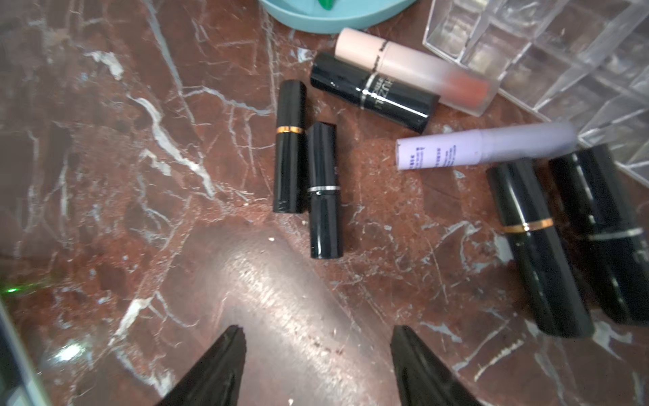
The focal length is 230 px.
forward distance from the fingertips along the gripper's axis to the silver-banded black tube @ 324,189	6 cm.
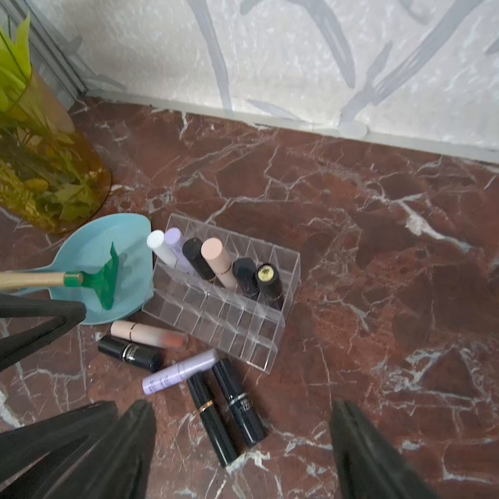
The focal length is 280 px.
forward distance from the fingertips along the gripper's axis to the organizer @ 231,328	18 cm.
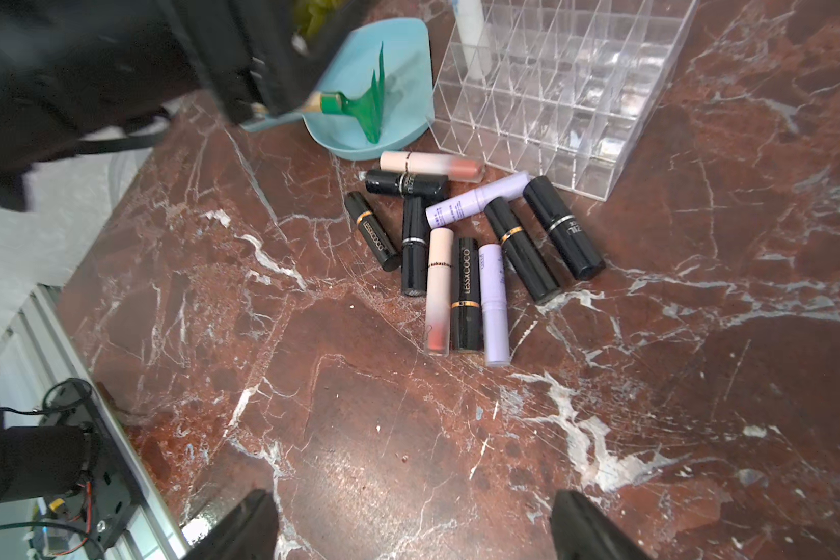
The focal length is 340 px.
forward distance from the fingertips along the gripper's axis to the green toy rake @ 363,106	32 cm.
